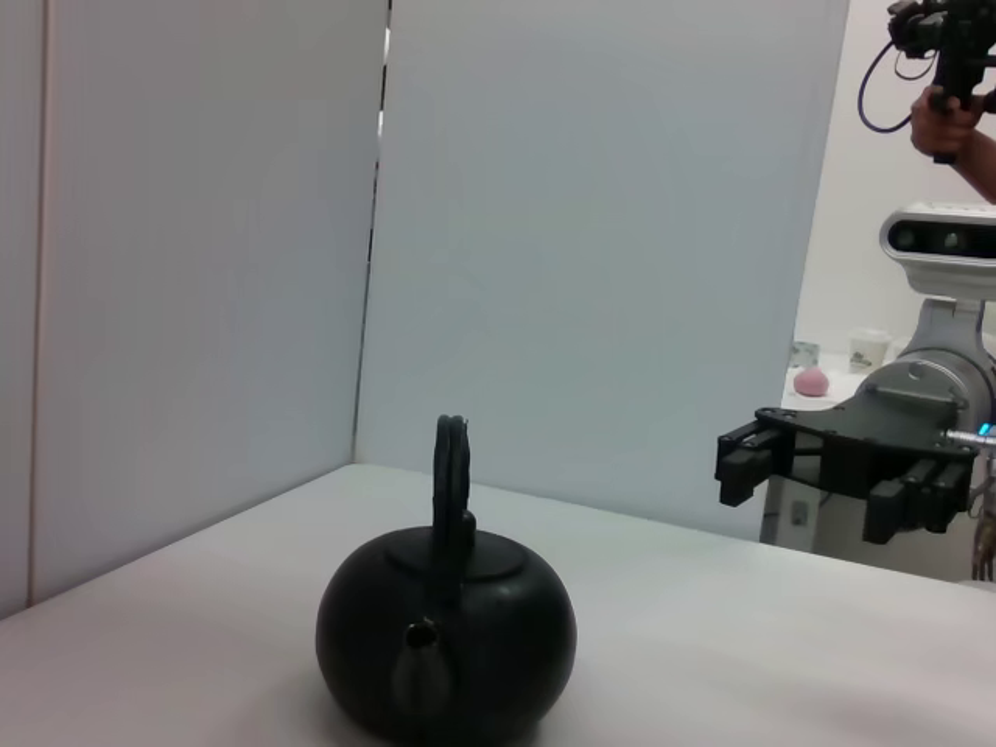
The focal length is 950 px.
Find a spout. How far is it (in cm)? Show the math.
Pixel: (424, 677)
Edges: (394, 669), (450, 669)
Span in pixels = 450 − 394 = 56 px
True span ≈ 2.6 cm
Distance = focal length × true span / span in pixels = 950 × 2.6 / 56 = 44.1 cm
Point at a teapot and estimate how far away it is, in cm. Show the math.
Pixel: (447, 637)
Edges: (367, 543), (568, 678)
Span in pixels = √((568 − 367)² + (678 − 543)²) = 242 px
True span ≈ 12.3 cm
Distance = focal length × true span / span in pixels = 950 × 12.3 / 242 = 48.3 cm
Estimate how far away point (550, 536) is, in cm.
79.3
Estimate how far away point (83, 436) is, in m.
0.59
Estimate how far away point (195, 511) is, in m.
0.71
